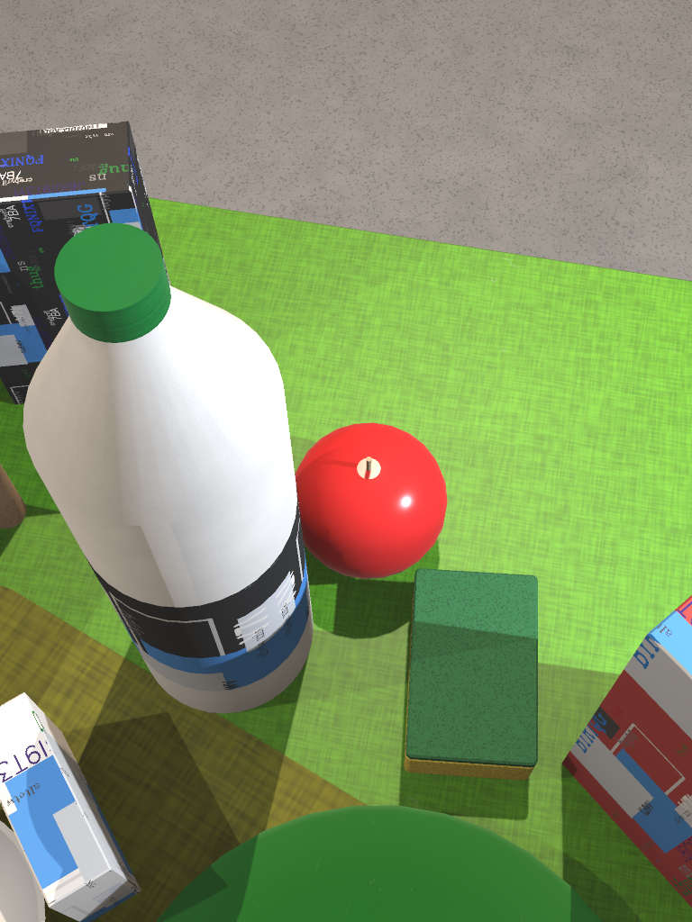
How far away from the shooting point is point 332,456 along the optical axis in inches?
22.55

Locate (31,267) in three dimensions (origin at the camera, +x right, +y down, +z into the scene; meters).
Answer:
(-0.148, -0.091, 0.559)

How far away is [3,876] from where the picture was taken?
1.787 feet

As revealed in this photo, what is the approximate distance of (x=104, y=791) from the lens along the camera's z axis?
570 mm

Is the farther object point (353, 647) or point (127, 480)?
point (353, 647)

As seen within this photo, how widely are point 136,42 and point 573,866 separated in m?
1.77

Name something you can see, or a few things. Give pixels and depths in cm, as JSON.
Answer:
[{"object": "box", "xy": [58, 817], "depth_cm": 49.4}]

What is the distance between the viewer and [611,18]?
2.02 metres

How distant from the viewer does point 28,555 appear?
62.7cm

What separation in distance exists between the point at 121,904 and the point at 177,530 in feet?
0.81

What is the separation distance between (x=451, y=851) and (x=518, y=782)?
0.05m

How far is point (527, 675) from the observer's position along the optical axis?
557 mm

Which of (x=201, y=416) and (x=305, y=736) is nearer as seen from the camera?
(x=201, y=416)

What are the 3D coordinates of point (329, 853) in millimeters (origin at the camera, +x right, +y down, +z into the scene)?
(-8, 179, 540)

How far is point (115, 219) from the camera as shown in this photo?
534 mm

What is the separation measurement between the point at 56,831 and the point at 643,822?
10.00 inches

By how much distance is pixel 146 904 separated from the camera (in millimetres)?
547
